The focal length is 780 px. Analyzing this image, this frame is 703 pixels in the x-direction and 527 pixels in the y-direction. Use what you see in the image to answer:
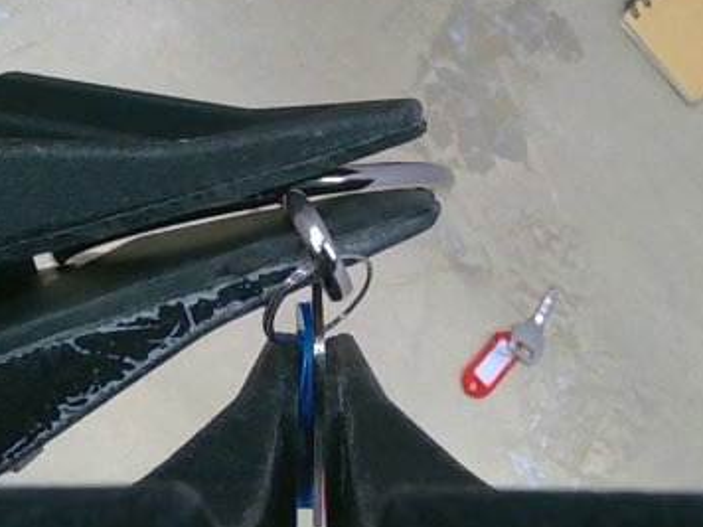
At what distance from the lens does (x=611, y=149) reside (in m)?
0.534

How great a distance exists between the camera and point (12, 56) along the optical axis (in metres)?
0.434

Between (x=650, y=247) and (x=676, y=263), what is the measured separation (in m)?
0.022

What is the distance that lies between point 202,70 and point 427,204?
1.222ft

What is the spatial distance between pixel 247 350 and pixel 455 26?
0.818 ft

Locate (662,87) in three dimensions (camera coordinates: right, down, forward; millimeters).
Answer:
(217, -123, 550)

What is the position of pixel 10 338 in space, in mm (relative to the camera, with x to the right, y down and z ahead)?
(-41, 9, 92)

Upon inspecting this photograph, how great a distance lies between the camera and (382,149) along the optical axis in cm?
11.6

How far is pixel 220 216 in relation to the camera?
11.2 cm

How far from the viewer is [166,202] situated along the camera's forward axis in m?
0.100

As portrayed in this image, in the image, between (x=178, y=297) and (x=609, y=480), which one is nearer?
(x=178, y=297)

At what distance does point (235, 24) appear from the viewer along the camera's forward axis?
471mm

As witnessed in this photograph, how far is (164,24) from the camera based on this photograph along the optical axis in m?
0.460

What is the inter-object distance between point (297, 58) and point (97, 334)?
1.334 ft

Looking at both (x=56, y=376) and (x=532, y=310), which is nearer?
(x=56, y=376)

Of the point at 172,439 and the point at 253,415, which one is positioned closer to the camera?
the point at 253,415

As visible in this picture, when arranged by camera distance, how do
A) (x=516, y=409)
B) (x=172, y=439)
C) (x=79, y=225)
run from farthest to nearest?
(x=516, y=409)
(x=172, y=439)
(x=79, y=225)

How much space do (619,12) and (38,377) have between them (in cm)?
53.9

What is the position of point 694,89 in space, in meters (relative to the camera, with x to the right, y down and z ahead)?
(0.238, -0.121, 0.548)

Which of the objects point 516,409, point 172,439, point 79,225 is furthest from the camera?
point 516,409

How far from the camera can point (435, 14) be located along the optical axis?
50.8 centimetres

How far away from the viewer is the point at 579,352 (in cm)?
51.3

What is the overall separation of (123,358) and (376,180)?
0.150 feet
